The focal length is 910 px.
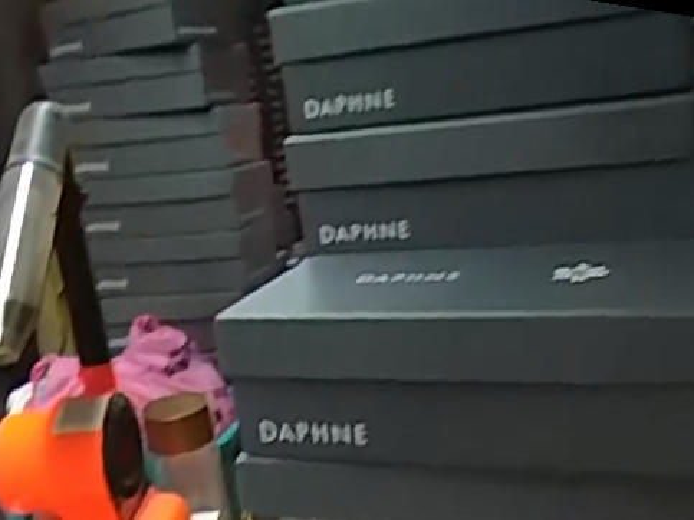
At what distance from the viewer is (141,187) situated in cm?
135.9

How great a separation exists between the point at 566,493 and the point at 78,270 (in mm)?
558

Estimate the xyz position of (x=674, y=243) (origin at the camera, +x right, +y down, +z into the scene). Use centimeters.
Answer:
(22.2, -1.1, 61.4)

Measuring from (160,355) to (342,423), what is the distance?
2.527 feet

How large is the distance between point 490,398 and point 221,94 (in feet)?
3.044

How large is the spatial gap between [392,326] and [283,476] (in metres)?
0.135

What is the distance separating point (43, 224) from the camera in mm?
822

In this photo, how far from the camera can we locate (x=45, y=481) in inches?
35.07

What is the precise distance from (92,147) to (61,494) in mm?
687

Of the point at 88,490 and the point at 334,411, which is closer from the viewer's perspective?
the point at 334,411

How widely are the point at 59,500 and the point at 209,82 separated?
646 millimetres

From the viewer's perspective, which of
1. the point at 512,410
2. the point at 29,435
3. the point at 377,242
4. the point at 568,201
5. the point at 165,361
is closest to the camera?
the point at 512,410

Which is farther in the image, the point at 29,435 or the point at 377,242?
the point at 29,435

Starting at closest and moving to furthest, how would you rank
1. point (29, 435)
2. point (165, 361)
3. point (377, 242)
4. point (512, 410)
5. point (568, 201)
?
point (512, 410) < point (568, 201) < point (377, 242) < point (29, 435) < point (165, 361)

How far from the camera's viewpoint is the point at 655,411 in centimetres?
48.3

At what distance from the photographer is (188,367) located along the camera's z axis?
128.9 centimetres

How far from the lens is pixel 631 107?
0.612m

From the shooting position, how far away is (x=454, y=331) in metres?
0.508

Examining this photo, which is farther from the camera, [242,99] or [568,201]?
[242,99]

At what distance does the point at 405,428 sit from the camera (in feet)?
1.764

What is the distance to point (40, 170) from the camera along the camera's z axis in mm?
819

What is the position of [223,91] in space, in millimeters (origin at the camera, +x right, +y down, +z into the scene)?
(-181, -247, 1326)

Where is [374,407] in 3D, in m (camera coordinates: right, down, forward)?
(0.016, 0.088, 0.539)
